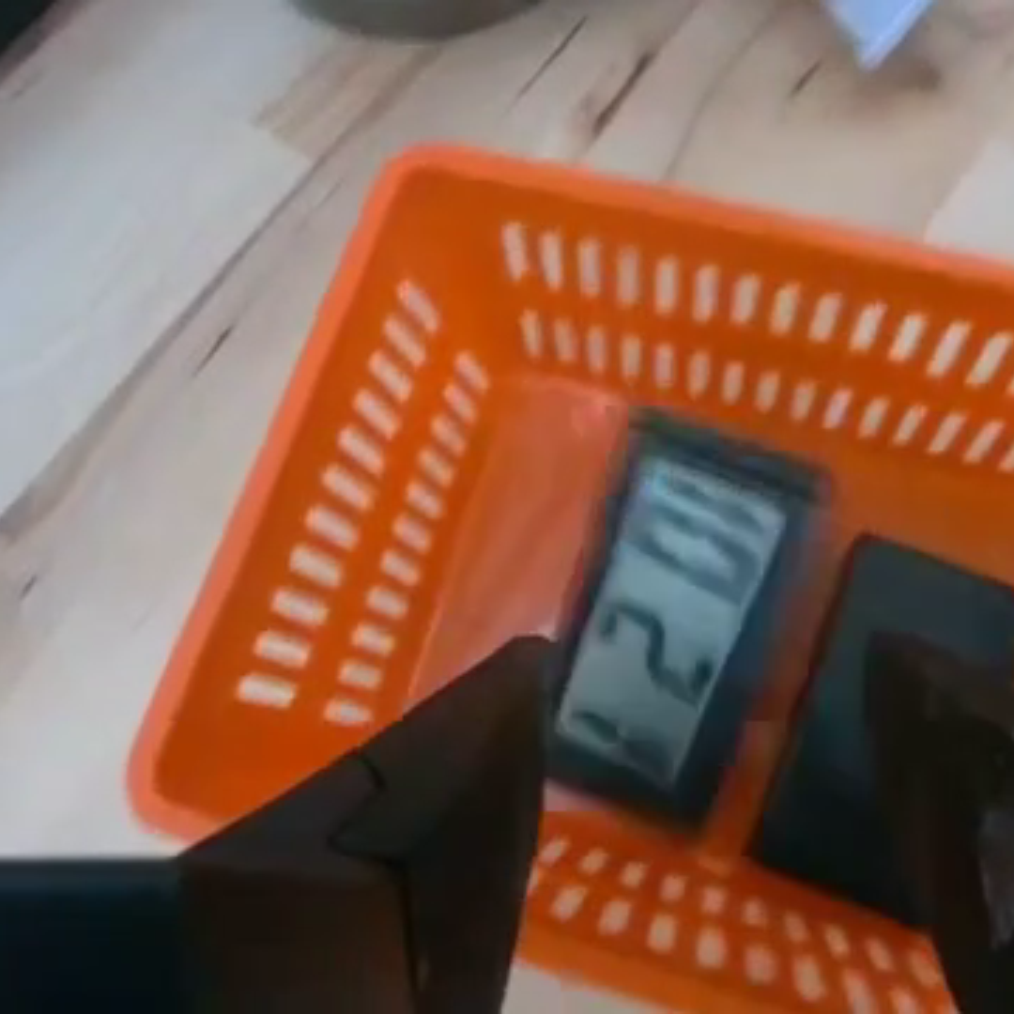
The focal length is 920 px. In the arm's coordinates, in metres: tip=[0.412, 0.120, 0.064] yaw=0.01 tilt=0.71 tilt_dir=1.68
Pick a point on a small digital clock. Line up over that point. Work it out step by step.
Small digital clock: pixel (714, 502)
Going straight down, the gripper lands at: (718, 720)
Error right in the picture: about 0.000 m
Error up in the picture: about 0.036 m
Picture right, in the arm's axes = (cos(yaw), sin(yaw)) = (cos(0.01), sin(0.01)) = (1.000, 0.010)
Picture up, in the arm's axes = (-sin(yaw), cos(yaw)) = (-0.010, 1.000)
Move = error right * picture right + error up * picture up = 0.000 * (1.000, 0.010) + 0.036 * (-0.010, 1.000) = (0.000, 0.036) m
Goal = tip + move = (0.412, 0.120) + (0.000, 0.036) = (0.412, 0.156) m
Distance to move = sqrt(0.000^2 + 0.036^2) = 0.036 m
Lined up already (within 0.02 m)? 0.036 >= 0.02, so no
